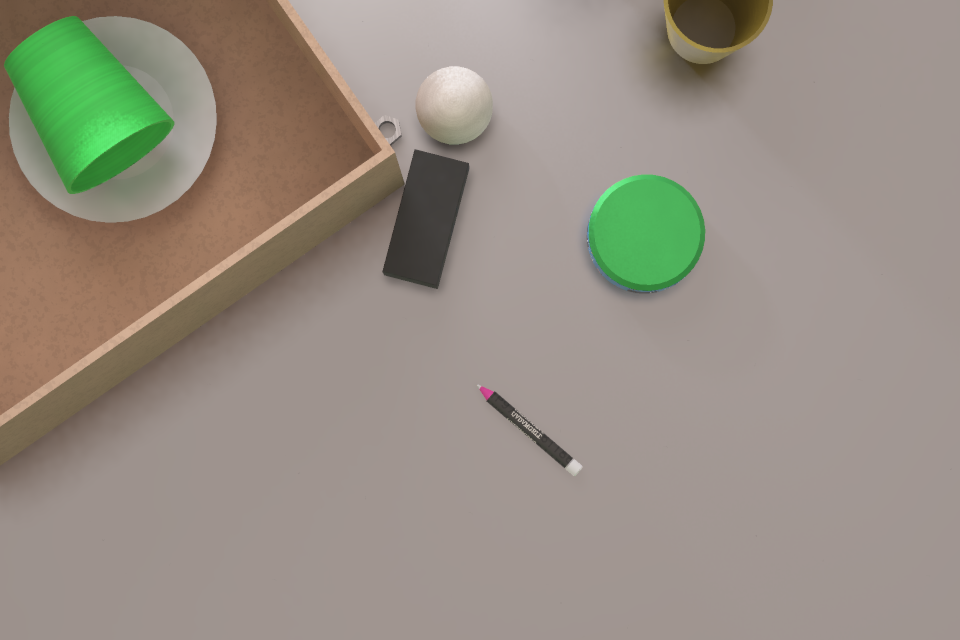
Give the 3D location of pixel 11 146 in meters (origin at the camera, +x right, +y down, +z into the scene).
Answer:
(-0.348, -0.129, 1.575)

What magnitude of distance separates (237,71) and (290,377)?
23.1cm

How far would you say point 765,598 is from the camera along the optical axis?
155.6 cm

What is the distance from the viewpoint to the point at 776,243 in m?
1.572

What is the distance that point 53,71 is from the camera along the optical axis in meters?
1.492

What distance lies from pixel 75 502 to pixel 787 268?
1.813 ft

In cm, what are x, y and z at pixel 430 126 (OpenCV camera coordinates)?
(-3.6, -14.0, 153.5)

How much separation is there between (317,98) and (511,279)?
0.647 feet

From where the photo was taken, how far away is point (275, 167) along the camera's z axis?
61.96 inches

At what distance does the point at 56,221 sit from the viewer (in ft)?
5.157

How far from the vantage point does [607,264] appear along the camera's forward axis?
153.6 centimetres

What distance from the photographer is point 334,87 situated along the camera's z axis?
1.463 metres

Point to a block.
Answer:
[426, 219]

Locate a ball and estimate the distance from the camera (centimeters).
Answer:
(454, 105), 152.2 centimeters

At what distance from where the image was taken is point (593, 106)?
5.180 ft

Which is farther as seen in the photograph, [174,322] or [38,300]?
[38,300]

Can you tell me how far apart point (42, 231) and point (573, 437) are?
1.382 feet
